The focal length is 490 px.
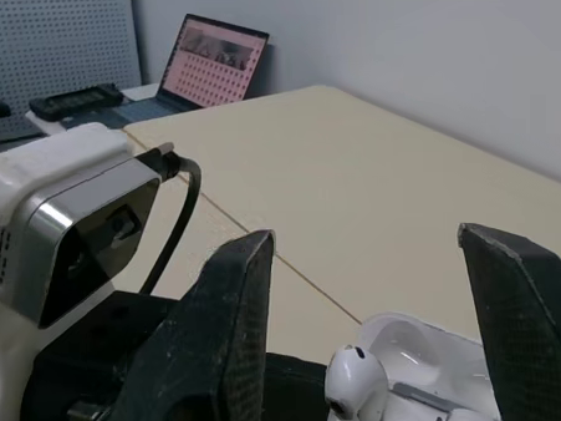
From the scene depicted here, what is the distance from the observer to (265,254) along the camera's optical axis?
0.338ft

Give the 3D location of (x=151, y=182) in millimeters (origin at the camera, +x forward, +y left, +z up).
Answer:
(141, 36, 8)

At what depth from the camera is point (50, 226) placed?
11.7cm

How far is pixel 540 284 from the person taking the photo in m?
0.07

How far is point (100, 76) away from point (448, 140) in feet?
2.96

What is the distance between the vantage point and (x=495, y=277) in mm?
82

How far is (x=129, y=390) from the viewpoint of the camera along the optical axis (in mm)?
63

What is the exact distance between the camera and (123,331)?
0.15 metres

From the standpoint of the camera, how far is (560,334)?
2.42 inches

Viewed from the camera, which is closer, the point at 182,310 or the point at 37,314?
the point at 182,310

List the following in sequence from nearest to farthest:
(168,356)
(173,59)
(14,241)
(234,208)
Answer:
(168,356)
(14,241)
(234,208)
(173,59)

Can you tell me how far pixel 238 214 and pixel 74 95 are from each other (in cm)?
70.8

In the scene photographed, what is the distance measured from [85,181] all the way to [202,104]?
927mm

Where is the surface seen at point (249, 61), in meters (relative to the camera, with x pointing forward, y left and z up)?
(0.944, 0.059, 0.289)

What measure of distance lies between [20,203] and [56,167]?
0.040 feet

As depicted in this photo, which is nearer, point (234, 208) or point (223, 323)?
point (223, 323)

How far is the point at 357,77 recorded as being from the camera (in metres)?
0.83
